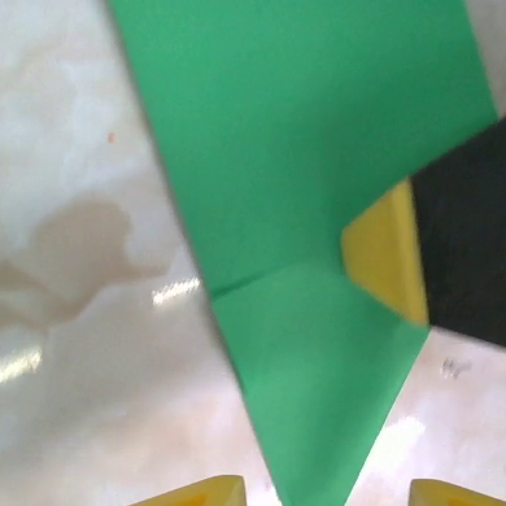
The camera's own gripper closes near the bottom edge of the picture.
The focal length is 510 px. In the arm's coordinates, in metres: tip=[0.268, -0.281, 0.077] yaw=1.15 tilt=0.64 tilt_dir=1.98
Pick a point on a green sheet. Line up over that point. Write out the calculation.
Green sheet: pixel (291, 109)
Going straight down, the gripper lands at: (231, 430)
Gap right in the picture ≈ 0.018 m
Gap up in the picture ≈ 0.098 m
Picture right, in the arm's axes = (cos(yaw), sin(yaw)) = (cos(1.15), sin(1.15)) = (0.408, 0.913)
Picture up, in the arm's axes = (-sin(yaw), cos(yaw)) = (-0.913, 0.408)
Move = gap right * picture right + gap up * picture up = 0.018 * (0.408, 0.913) + 0.098 * (-0.913, 0.408) = (-0.082, 0.056) m
New position = tip + move = (0.268, -0.281) + (-0.082, 0.056) = (0.186, -0.225) m
Distance to move = sqrt((-0.082)^2 + 0.056^2) = 0.099 m
Lined up before the move (within 0.02 m)? 0.099 >= 0.02, so no
